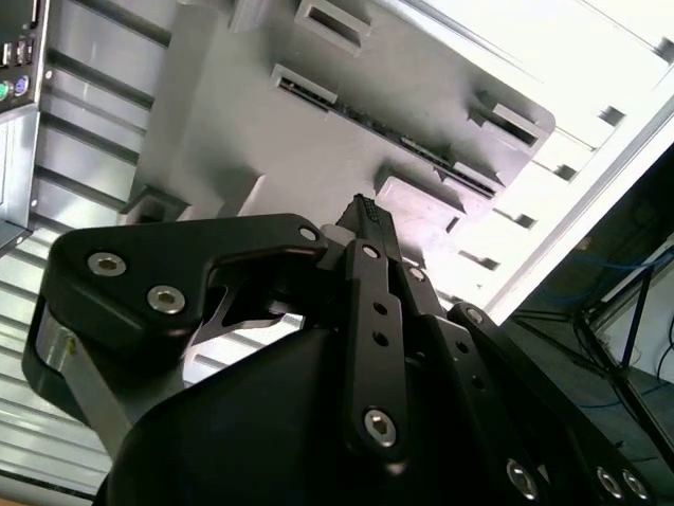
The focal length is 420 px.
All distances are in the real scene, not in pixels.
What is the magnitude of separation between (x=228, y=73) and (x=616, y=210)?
3.852 feet

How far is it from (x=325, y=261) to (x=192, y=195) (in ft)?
0.608

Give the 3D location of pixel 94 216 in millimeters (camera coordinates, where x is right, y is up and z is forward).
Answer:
(-173, 26, 296)

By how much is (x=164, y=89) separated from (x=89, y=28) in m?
0.050

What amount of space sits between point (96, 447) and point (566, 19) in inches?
21.92

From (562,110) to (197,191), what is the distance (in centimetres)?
23.0

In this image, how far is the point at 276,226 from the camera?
0.377ft

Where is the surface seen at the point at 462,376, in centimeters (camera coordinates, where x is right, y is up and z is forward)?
(2.6, -2.5, 8.6)

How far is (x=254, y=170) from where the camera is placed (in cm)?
26.5

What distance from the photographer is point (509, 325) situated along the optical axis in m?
1.353

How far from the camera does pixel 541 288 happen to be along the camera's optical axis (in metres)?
1.234

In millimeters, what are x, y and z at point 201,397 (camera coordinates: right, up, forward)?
(-21, -23, 65)

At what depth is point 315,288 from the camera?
4.66 inches

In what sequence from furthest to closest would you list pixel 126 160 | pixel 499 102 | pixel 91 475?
pixel 91 475 → pixel 126 160 → pixel 499 102

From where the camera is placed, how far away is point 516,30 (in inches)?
8.73

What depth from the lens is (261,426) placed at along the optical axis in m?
0.066

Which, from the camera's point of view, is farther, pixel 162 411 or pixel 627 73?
pixel 627 73

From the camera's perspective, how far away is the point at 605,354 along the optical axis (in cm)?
110.2

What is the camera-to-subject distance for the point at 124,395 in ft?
0.226

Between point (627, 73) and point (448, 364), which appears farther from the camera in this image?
point (627, 73)

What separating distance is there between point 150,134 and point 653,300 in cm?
132.6

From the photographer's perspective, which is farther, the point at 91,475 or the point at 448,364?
the point at 91,475

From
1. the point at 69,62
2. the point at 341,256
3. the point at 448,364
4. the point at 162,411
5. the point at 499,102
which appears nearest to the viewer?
the point at 162,411
